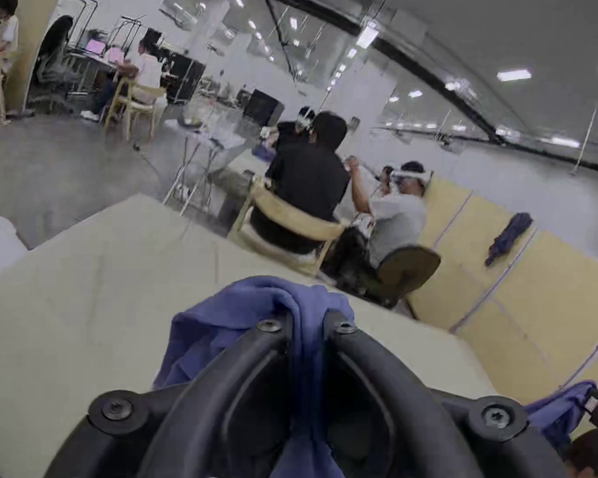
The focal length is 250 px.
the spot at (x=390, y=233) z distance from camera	5.4 feet
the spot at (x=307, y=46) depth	18.7 feet
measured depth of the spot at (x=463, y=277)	6.4 feet
